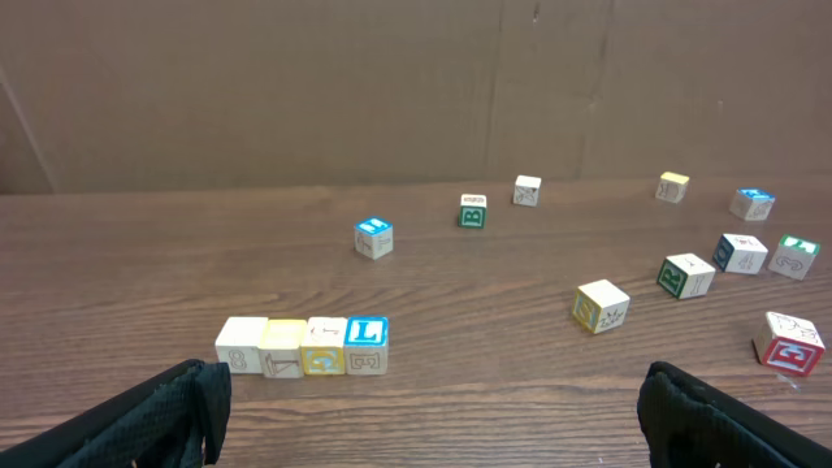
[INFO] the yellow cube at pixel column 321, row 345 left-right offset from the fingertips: left 6.6 centimetres
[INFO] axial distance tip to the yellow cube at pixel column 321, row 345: 16.0 centimetres
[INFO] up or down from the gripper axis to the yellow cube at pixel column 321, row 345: down
